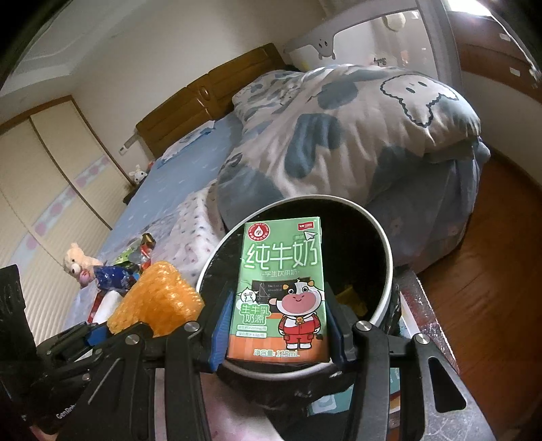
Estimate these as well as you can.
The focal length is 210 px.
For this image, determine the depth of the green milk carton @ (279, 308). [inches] Its depth is about 4 inches.
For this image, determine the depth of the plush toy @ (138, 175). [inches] Its depth is about 77 inches.
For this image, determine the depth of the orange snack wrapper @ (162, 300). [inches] Its depth is about 5 inches.
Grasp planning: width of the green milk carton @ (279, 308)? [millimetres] About 43 millimetres.
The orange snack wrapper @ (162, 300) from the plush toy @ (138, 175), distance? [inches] Close to 97 inches.
